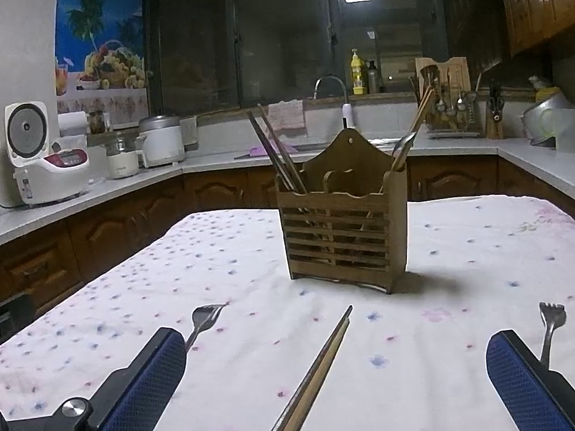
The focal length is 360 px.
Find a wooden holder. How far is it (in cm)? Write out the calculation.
Pixel: (347, 229)
Endpoints: (341, 131), (341, 281)
Span in pixels = 281 - 131 = 150 px
True span ~ 18.8 cm
Depth = focal length * true span / span in pixels = 360 * 18.8 / 150 = 45.1 cm
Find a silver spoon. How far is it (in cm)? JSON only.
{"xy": [203, 317], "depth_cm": 37.1}
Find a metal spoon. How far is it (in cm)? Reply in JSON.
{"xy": [553, 312], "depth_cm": 31.2}
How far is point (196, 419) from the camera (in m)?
0.231
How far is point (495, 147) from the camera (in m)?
1.326
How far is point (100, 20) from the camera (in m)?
1.653
